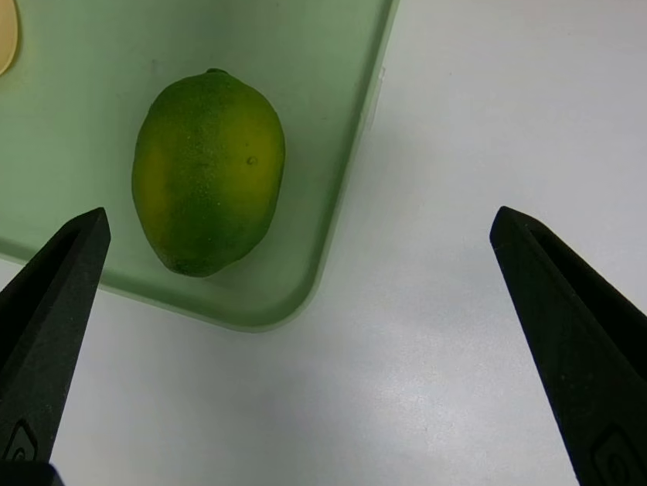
<question>What gripper opening do I need for the lime located at (209,171)? Report lengths in inches. Tell me briefly.</question>
<answer>My estimate is 2.3 inches.</answer>
<question>The lime located at (209,171) — real length? Report lengths in inches. Tell me briefly.</question>
<answer>around 3.2 inches</answer>
